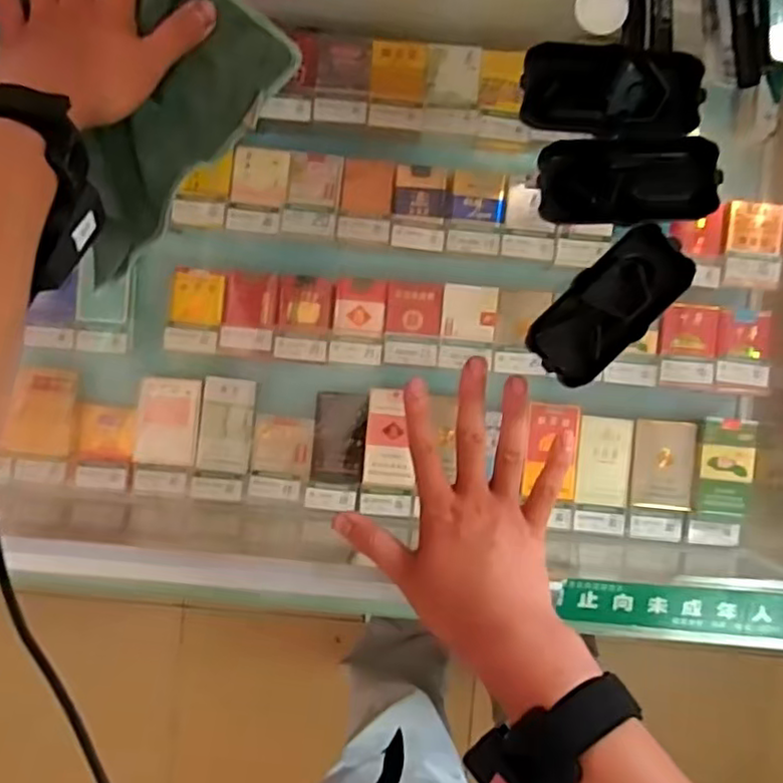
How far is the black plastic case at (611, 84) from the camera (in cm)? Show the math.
Edges: (520, 87), (704, 93)
Real size ≈ 11.5 cm
Apparent size = sqrt((704 - 520)^2 + (93 - 87)^2) = 184 px
Focal length ≈ 660 px
Distance = focal length * real size / apparent size = 660 * 11.5 / 184 = 41.2 cm
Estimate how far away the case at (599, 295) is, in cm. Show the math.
Edges: (543, 368), (675, 244)
Real size ≈ 11.4 cm
Apparent size = sqrt((675 - 543)^2 + (368 - 244)^2) = 181 px
Distance = focal length * real size / apparent size = 660 * 11.4 / 181 = 41.6 cm
